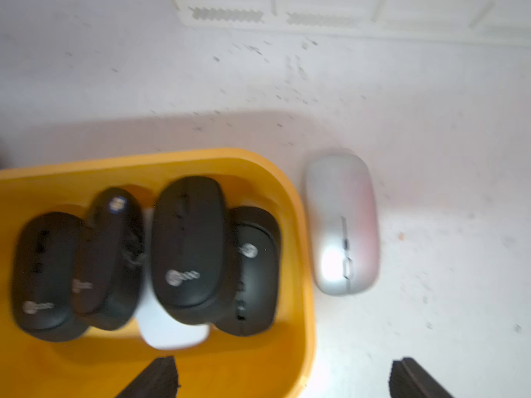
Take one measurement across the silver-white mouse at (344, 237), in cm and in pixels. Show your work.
Actual size ≈ 11.1 cm
Edge pixels: (334, 154), (351, 293)
Apparent size = √((351 - 334)² + (293 - 154)²) = 140 px
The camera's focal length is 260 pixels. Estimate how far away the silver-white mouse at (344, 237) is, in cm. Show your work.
Depth = focal length · actual size / apparent size = 260 · 11.1 / 140 = 20.6 cm
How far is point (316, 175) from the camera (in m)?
0.22
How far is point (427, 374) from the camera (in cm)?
8.2
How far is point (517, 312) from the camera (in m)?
0.23
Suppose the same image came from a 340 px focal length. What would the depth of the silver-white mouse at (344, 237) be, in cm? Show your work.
Depth = focal length · actual size / apparent size = 340 · 11.1 / 140 = 27.0 cm
